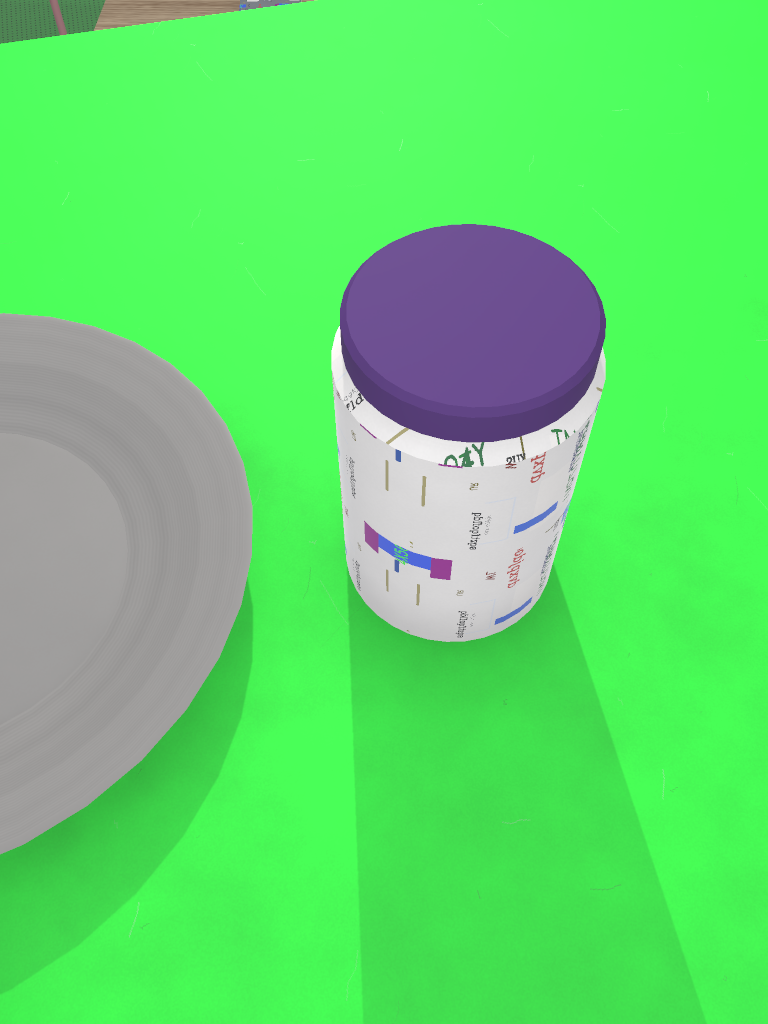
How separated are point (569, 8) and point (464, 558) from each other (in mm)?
472

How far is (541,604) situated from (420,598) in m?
0.065

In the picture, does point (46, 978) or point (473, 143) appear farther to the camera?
point (473, 143)

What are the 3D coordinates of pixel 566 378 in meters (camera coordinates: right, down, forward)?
(0.050, -0.037, 0.260)

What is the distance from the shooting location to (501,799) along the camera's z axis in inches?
13.29

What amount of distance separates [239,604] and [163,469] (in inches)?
3.25

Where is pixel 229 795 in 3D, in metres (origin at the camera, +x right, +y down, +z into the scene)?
(-0.055, 0.102, 0.339)

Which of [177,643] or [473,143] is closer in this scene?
[177,643]

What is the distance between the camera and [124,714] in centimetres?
33.8

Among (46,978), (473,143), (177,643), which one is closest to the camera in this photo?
(46,978)

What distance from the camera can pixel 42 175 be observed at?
52.8 cm

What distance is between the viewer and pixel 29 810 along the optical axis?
31.6 centimetres

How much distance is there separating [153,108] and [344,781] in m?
0.421

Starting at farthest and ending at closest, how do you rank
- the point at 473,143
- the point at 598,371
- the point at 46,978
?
1. the point at 473,143
2. the point at 46,978
3. the point at 598,371

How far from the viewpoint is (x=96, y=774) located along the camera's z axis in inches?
12.64

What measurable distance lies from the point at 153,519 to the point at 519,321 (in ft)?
0.627

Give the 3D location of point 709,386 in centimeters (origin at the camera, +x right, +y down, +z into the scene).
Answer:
(15.2, -5.9, 44.2)

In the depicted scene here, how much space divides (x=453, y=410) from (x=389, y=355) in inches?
1.01

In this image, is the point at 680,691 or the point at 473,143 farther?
the point at 473,143

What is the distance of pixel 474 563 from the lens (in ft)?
1.032

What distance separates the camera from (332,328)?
0.464 meters

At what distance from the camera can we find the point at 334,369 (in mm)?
287

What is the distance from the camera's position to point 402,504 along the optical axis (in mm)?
294
